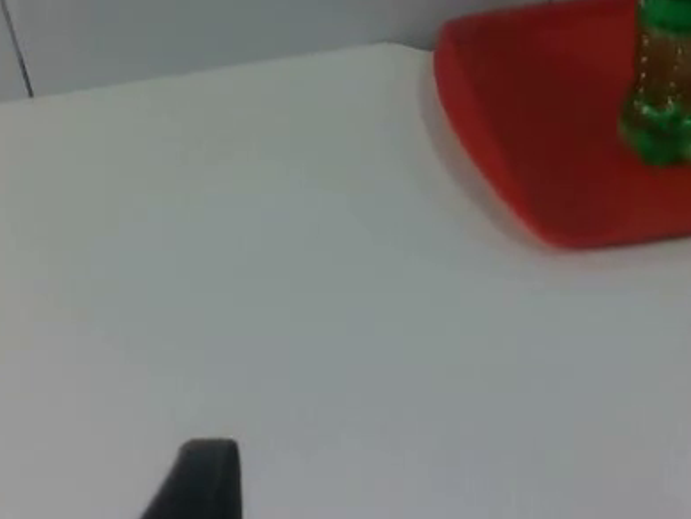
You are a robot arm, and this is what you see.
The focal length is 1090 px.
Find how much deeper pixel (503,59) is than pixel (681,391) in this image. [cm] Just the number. 22.0
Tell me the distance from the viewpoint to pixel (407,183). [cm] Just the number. 69.5
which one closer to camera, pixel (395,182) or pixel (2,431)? pixel (2,431)
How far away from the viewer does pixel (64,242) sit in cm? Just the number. 66.8
